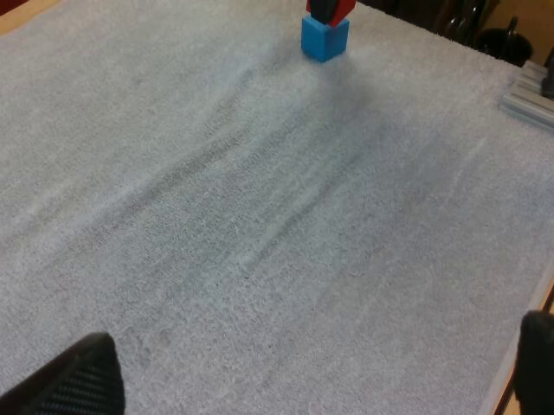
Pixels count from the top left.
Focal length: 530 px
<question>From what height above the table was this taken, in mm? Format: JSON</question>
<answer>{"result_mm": 392}</answer>
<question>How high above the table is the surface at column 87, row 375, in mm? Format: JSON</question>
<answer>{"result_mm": 308}</answer>
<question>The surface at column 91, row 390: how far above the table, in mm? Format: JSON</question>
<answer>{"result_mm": 305}</answer>
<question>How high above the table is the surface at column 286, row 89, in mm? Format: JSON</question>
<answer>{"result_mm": 0}</answer>
